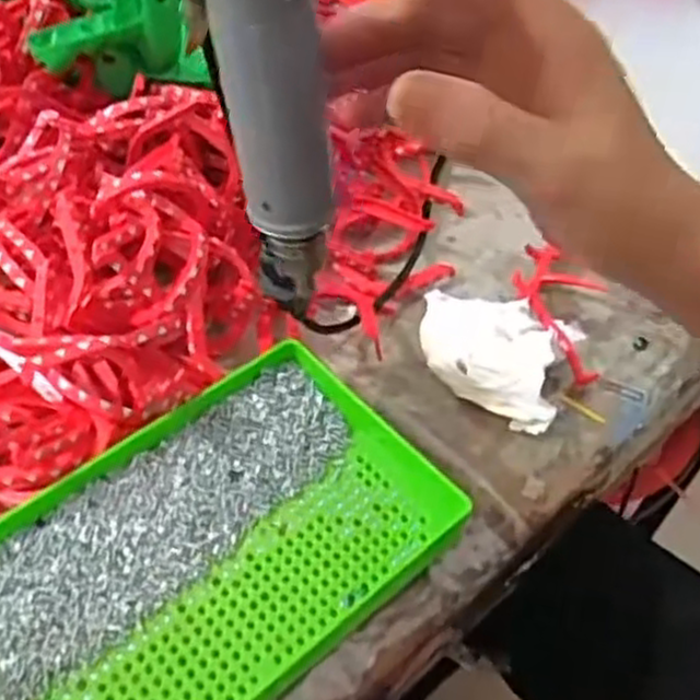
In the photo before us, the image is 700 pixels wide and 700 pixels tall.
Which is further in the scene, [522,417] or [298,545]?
[522,417]

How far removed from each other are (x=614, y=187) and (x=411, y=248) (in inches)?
13.39

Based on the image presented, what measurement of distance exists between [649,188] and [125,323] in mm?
325

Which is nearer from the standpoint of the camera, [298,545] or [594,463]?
[298,545]

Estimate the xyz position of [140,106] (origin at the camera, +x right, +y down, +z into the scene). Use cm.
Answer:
(-14.0, -16.2, 53.8)

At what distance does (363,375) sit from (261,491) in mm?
115

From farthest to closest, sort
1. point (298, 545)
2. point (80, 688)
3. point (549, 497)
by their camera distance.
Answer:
1. point (549, 497)
2. point (298, 545)
3. point (80, 688)

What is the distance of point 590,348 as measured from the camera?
544 mm

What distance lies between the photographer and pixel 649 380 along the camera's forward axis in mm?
532

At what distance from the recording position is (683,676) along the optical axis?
21.86 inches

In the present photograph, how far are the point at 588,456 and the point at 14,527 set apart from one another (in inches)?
12.67

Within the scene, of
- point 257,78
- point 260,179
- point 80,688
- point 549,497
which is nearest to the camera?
point 257,78

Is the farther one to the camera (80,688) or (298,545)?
(298,545)

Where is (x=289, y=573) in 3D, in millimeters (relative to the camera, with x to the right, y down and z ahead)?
(-32, 114, 426)

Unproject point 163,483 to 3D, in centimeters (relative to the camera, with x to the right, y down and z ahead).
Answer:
(-10.0, 7.1, 43.9)

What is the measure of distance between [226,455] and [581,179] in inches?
10.39

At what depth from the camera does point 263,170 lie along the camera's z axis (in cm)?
28.5

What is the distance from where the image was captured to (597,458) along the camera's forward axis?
498 mm

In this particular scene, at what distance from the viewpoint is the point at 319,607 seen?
41.6 cm

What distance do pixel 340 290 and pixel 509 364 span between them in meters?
0.13

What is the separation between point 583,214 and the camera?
0.870 feet

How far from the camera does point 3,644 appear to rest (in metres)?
0.38

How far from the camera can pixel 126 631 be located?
0.40 metres
